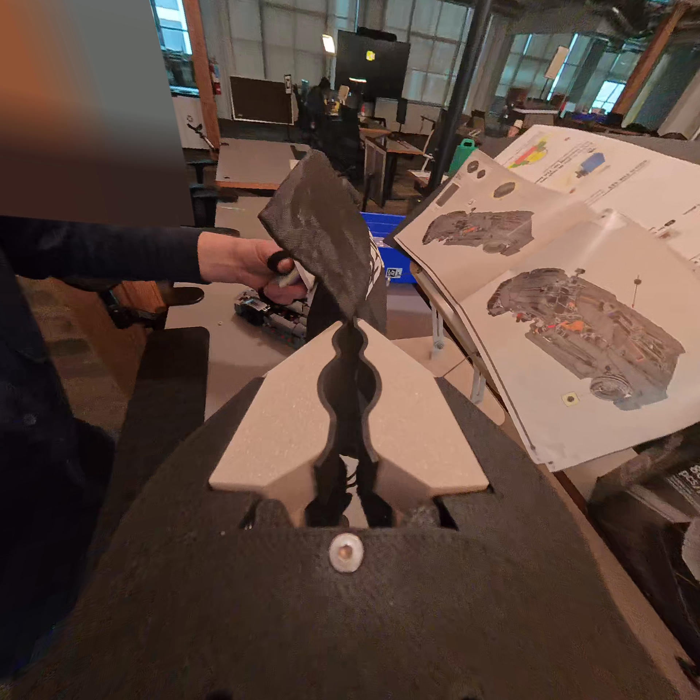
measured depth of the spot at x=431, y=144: 296 cm
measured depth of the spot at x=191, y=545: 5 cm
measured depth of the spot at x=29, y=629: 38 cm
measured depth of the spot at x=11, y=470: 27 cm
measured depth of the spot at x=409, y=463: 7 cm
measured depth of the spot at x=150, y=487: 6 cm
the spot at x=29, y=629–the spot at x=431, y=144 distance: 376 cm
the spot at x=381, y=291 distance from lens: 15 cm
